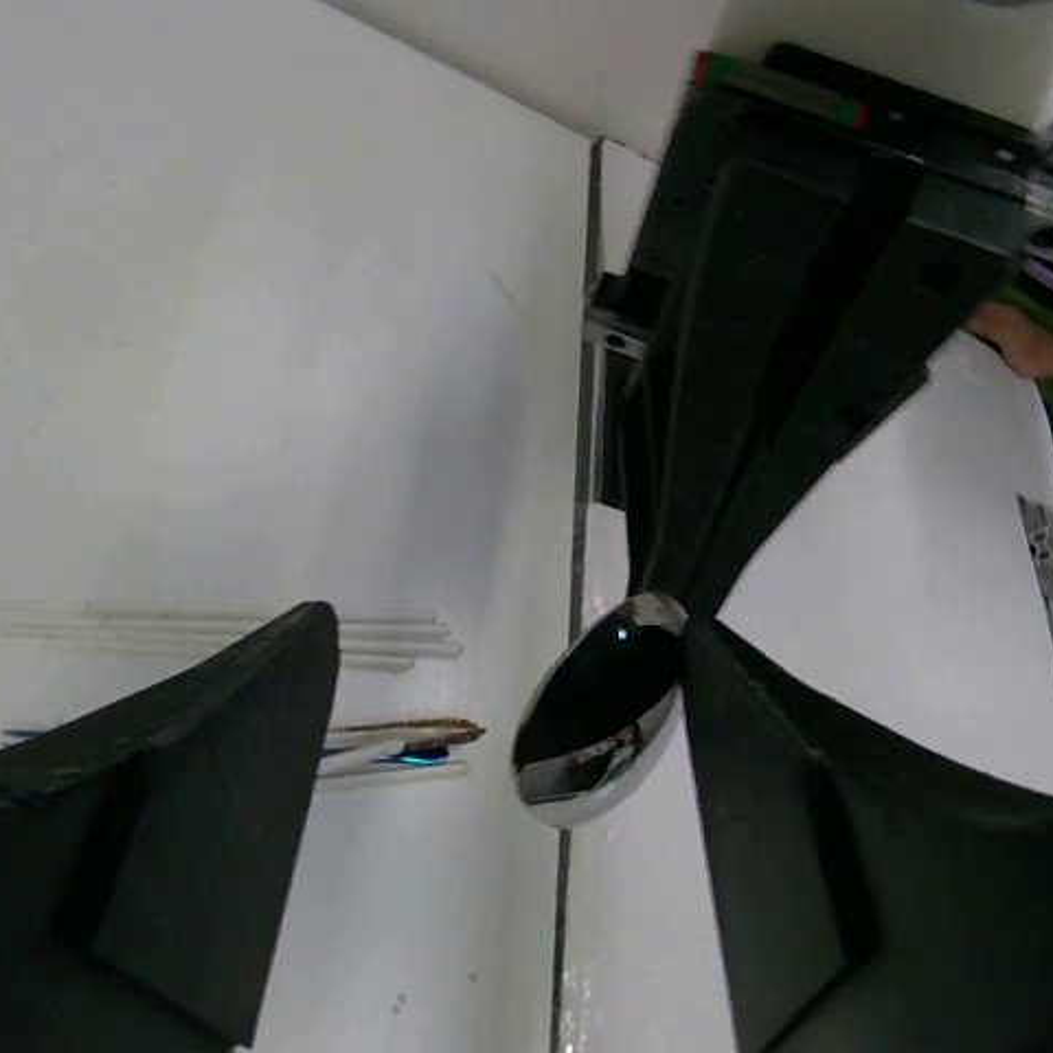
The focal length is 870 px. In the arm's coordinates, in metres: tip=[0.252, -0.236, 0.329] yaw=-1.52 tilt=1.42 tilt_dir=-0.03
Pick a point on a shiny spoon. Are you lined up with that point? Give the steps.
Shiny spoon: at (597, 714)
Where the gripper would land if lowered vertically: (220, 870)
Error right in the picture ≈ 0.024 m
Error up in the picture ≈ -0.008 m (as if seen from straight overhead; perspective puts the point's pixel above the landing spot)
Picture right, in the arm's axes = (cos(yaw), sin(yaw)) = (cos(-1.52), sin(-1.52)) = (0.051, -0.999)
Picture up, in the arm's axes = (-sin(yaw), cos(yaw)) = (0.999, 0.051)
Move = error right * picture right + error up * picture up = 0.024 * (0.051, -0.999) + (-0.008) * (0.999, 0.051) = (-0.007, -0.024) m
New position = tip + move = (0.252, -0.236) + (-0.007, -0.024) = (0.245, -0.260) m
Distance to move = sqrt((-0.007)^2 + (-0.024)^2) = 0.025 m
Lined up (within 0.02 m)? 0.025 >= 0.02, so no
